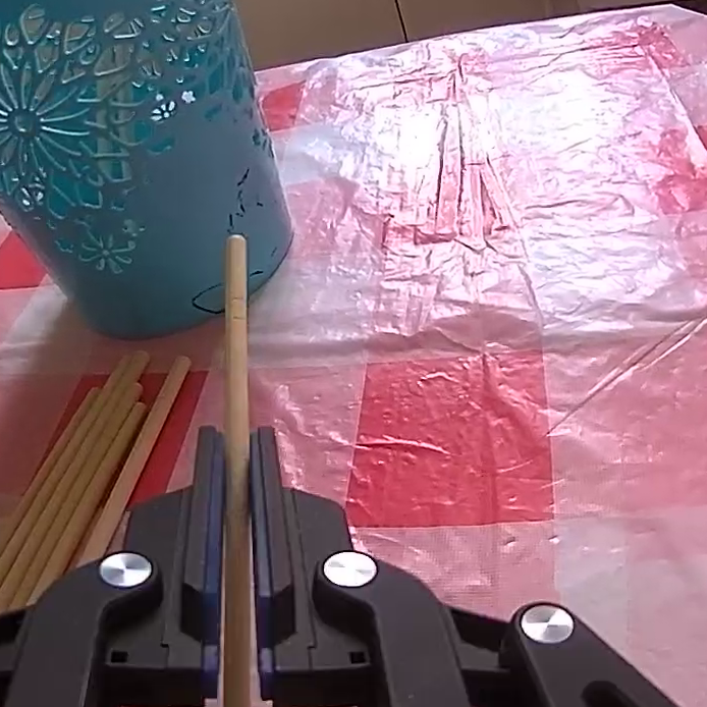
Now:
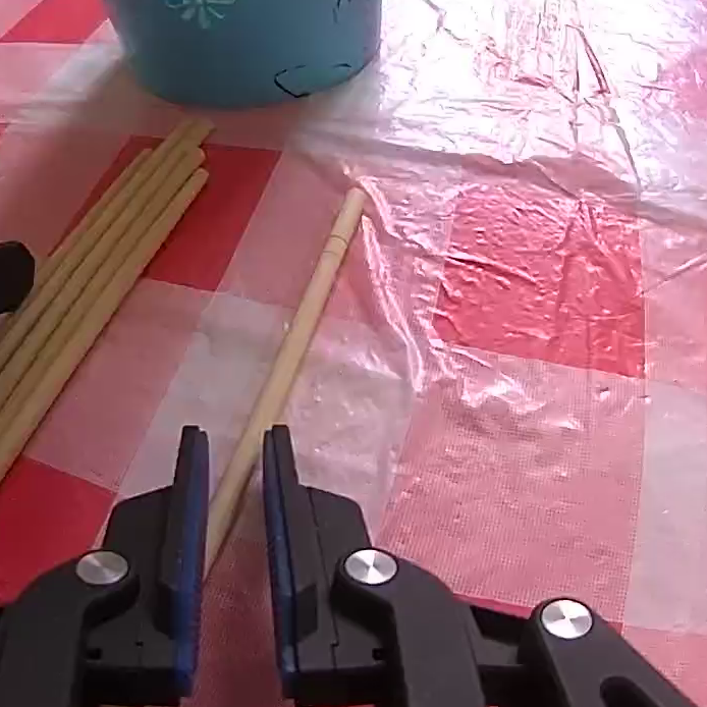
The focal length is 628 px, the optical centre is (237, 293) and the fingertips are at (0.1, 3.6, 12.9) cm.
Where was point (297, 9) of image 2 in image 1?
[195, 237]
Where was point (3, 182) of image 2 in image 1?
out of view
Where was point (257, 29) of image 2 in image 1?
[164, 263]
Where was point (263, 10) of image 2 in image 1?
[163, 246]
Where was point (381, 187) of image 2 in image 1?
[295, 390]
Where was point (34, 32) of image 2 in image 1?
out of view
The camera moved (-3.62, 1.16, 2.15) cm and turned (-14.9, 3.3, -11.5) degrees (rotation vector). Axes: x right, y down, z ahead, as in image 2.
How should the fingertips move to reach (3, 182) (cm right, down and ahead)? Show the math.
Match in image 1: out of view, so can't triangulate
Estimated depth ~ 20.6 cm
Right of the camera ~ -8.2 cm
Down from the camera ~ -3.9 cm
From the fingertips = (right, down, depth) - fingertips = (-8.2, -3.9, 20.6) - (0.1, 3.6, 12.9) = (-8.3, -7.5, 7.7) cm
Would closing now pinch that exact spot? no
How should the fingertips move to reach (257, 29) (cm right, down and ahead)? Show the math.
Match in image 1: (164, 263)
Lens distortion: large, but it has little effect on this depth
Without the rotation = (164, 263) rotated by (14.9, -3.3, 11.5) degrees = (147, 74)
Shift in x = 147 - 257 = -110 px
Pixels from centre = 147 - 237 = -90 px
Depth = (focal length * move right - pixels from centre * move ahead) / shift = (628 * (-3.62) - (-90) * 2.15) / (-110) = (-2273.36 - (-193.5)) / (-110) = -2079.86 / (-110) = 18.9 cm
Right of the camera ~ 0.6 cm
Down from the camera ~ -8.5 cm
From the fingertips = (right, down, depth) - fingertips = (0.6, -8.5, 18.9) - (0.1, 3.6, 12.9) = (0.5, -12.1, 6.0) cm
Would closing now pinch that exact spot? no
